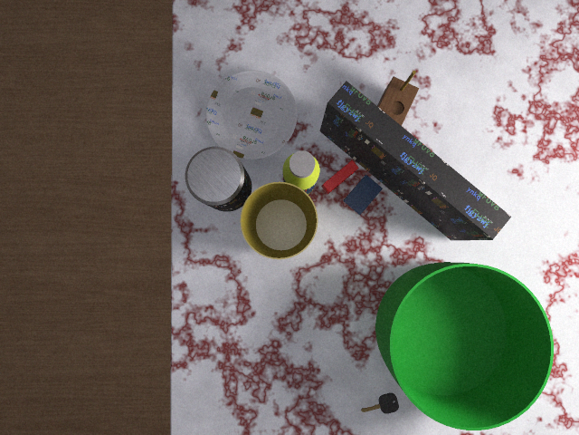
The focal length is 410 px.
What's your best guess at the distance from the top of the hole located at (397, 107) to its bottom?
0.5 cm
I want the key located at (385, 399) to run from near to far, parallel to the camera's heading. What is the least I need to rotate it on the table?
76°
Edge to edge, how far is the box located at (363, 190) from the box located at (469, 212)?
0.6 cm
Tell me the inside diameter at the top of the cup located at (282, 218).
9.0 cm
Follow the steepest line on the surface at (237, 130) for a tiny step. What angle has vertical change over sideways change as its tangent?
0°
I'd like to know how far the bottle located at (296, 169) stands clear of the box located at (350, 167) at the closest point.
1.0 cm
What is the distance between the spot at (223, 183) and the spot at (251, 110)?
16.8 cm
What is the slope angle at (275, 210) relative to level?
0°
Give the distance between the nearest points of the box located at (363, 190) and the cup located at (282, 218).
5.9 cm
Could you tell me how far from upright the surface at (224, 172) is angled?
90°
